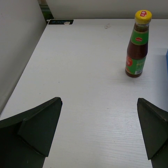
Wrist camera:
camera depth of the loose sauce bottle located at 137,45:
32 cm.
the loose sauce bottle located at 137,45 - width:
4 cm.
